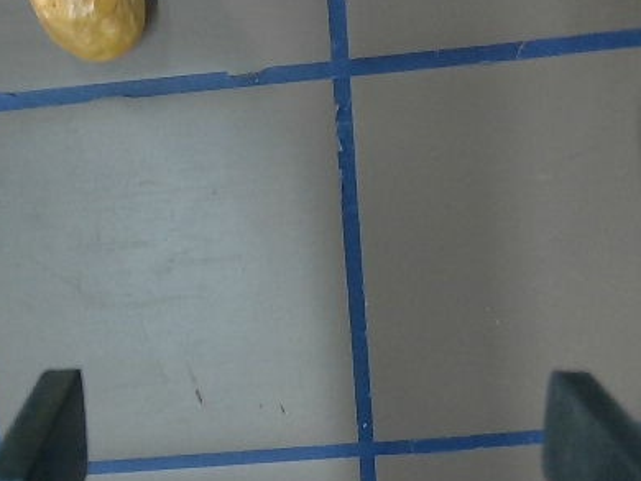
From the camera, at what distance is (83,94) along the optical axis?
421mm

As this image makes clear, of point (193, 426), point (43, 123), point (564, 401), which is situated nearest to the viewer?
point (564, 401)

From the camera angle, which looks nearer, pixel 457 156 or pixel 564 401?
pixel 564 401

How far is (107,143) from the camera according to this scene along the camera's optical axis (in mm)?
429

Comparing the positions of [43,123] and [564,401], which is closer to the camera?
[564,401]

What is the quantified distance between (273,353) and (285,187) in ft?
0.331

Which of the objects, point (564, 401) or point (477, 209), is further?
point (477, 209)

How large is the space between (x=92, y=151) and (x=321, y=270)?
5.91 inches

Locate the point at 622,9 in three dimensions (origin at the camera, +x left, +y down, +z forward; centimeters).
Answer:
(-16.5, -12.8, 42.9)

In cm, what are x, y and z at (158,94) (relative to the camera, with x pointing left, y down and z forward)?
(9.2, -8.3, 42.3)

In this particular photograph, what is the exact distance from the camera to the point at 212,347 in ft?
1.499

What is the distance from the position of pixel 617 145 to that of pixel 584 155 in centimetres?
1.9

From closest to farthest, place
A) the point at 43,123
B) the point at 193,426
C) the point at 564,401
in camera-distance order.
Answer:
1. the point at 564,401
2. the point at 43,123
3. the point at 193,426

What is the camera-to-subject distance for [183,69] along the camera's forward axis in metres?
0.422

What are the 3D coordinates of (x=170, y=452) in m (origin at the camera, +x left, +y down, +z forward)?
(0.093, 0.131, 0.469)

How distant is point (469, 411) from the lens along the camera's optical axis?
47.1 cm

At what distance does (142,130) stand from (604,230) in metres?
0.272

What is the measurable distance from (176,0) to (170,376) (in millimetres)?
222

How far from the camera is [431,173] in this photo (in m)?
0.442

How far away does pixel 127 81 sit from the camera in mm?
421

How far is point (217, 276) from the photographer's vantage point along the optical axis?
0.448 m

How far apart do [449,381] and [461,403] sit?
0.60 inches

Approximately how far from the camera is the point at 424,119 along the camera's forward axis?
435 millimetres
